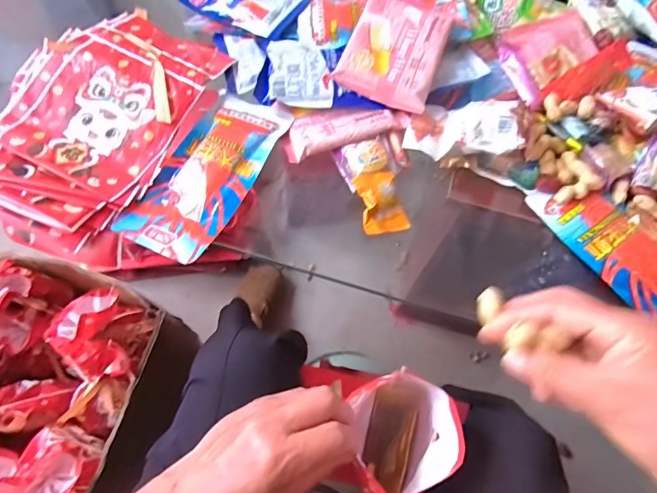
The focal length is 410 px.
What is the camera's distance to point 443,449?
34.6 centimetres

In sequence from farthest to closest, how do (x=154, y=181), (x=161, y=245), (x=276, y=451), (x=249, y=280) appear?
(x=249, y=280), (x=154, y=181), (x=161, y=245), (x=276, y=451)

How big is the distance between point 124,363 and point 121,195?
219mm

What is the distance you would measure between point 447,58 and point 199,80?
28.3 centimetres

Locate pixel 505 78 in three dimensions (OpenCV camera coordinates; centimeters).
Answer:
(20.4, -19.4, 47.2)

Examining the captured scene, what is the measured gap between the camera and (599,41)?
1.575 ft

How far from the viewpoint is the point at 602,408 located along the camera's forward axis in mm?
213

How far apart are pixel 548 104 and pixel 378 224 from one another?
0.24 meters

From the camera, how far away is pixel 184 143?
1.419 ft

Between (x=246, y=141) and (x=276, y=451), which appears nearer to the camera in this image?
(x=276, y=451)

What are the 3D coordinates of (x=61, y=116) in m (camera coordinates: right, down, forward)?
(-0.288, -0.140, 0.443)

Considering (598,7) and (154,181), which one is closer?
(154,181)

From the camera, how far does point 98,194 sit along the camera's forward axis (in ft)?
1.31

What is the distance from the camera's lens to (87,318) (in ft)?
1.63

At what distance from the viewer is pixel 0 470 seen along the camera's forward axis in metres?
0.47

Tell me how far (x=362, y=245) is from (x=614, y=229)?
1.785ft

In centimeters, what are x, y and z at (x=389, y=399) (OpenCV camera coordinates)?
(6.4, 15.9, 42.7)

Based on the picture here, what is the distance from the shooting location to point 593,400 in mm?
217

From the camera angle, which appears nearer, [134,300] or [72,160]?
[72,160]

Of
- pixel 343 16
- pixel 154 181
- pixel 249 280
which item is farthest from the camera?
pixel 249 280

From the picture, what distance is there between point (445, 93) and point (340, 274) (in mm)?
503

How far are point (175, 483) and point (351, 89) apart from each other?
1.297ft

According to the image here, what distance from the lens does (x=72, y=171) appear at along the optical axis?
15.98 inches
